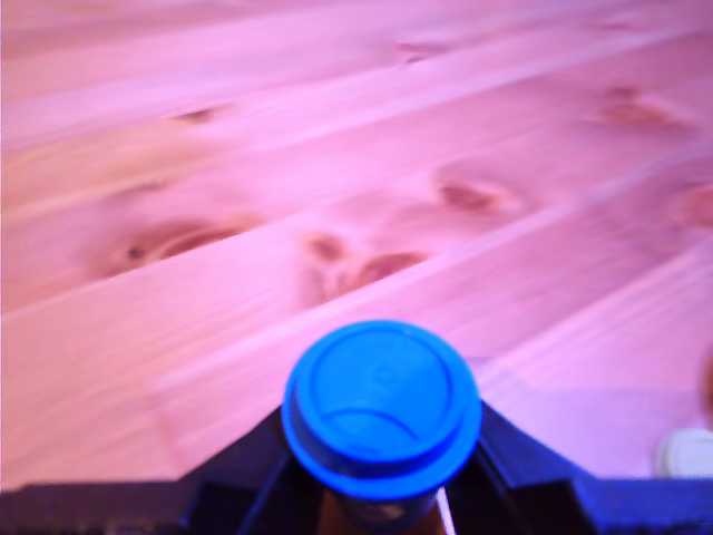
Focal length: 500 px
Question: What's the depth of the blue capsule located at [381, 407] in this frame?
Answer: Close to 0.086 metres.

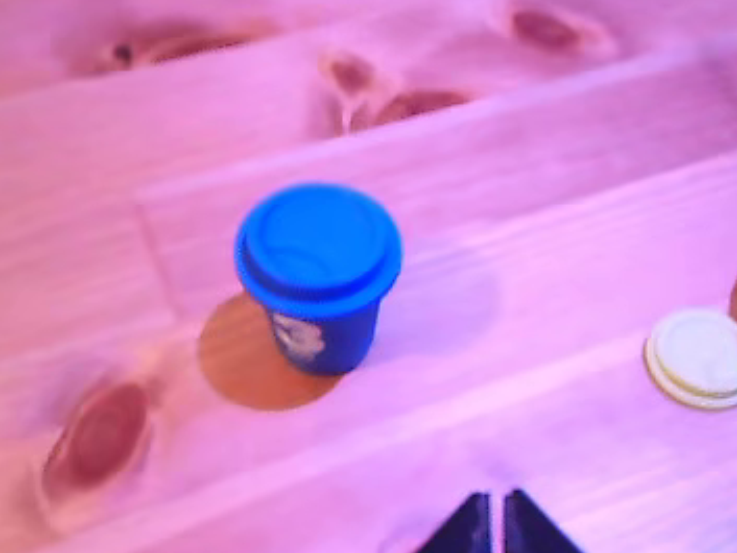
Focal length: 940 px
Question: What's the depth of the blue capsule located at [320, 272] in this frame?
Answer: Close to 0.203 metres.

